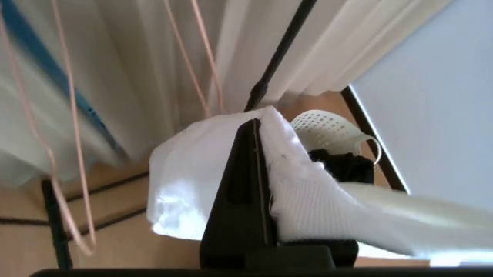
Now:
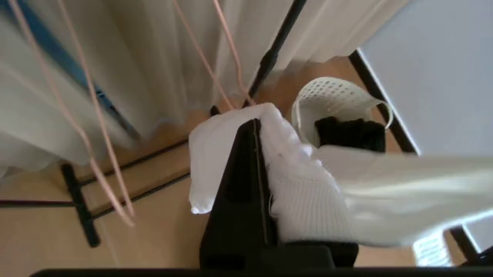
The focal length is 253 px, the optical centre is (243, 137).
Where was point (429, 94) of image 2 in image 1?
[417, 133]
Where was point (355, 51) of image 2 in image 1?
[347, 87]
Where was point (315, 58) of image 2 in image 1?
[308, 91]
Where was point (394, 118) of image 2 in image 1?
[384, 156]
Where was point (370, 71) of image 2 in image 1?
[360, 107]
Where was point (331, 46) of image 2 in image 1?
[324, 81]
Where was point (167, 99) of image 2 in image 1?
[159, 121]
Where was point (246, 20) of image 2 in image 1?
[241, 51]
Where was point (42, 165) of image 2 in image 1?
[22, 179]
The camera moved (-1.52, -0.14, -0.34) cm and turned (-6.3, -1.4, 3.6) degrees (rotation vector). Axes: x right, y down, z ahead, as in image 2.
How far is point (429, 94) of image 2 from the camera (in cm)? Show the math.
In image 1: (417, 133)
Lens distortion: small
With the camera's turn undone = (417, 133) rotated by (6.3, 1.4, -3.6) degrees = (427, 93)
Disparity in x = 427 - 429 = -2 px, too small to triangulate
Depth ≈ 128.7 cm
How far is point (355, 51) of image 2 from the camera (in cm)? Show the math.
In image 1: (347, 87)
Lens distortion: small
With the camera's turn undone = (347, 87) rotated by (6.3, 1.4, -3.6) degrees = (353, 50)
Disparity in x = 353 - 355 = -2 px, too small to triangulate
Depth ≈ 159.0 cm
